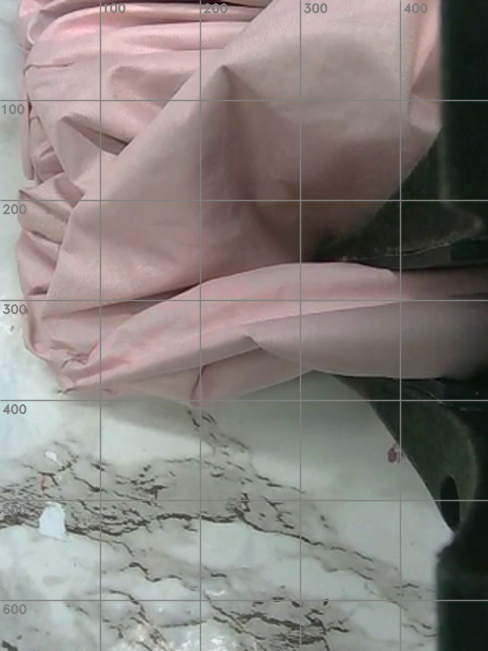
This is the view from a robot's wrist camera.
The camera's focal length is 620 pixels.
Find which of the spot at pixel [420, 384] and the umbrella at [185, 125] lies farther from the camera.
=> the umbrella at [185, 125]
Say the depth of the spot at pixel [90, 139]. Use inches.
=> ~5.7 in
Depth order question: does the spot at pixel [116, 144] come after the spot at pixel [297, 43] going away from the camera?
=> yes
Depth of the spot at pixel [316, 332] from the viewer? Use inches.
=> ~4.5 in
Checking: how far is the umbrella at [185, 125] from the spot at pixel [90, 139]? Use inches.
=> ~1.2 in
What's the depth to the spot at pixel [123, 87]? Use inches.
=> ~5.7 in
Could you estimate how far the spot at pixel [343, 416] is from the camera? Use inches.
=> ~6.1 in
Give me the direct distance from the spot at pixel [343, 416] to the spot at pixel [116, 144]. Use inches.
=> ~3.4 in
